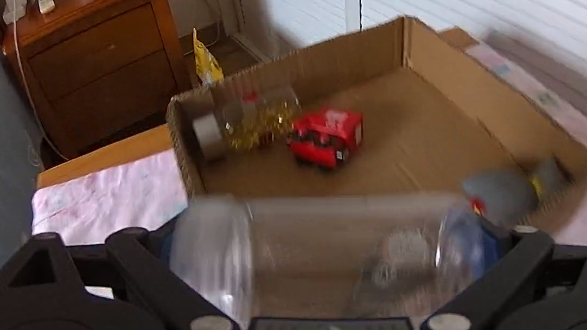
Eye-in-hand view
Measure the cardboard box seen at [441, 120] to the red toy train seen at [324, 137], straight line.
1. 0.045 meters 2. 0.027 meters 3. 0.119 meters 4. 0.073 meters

3. 0.119 meters

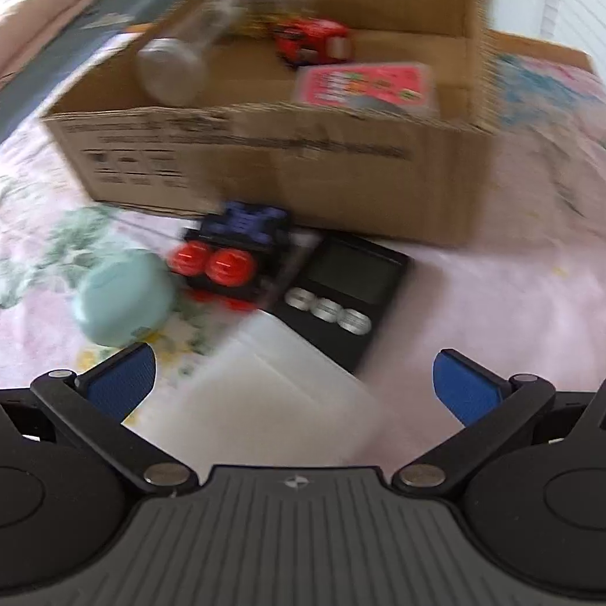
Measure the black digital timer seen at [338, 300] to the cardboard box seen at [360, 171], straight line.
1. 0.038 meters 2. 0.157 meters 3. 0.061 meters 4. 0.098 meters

3. 0.061 meters

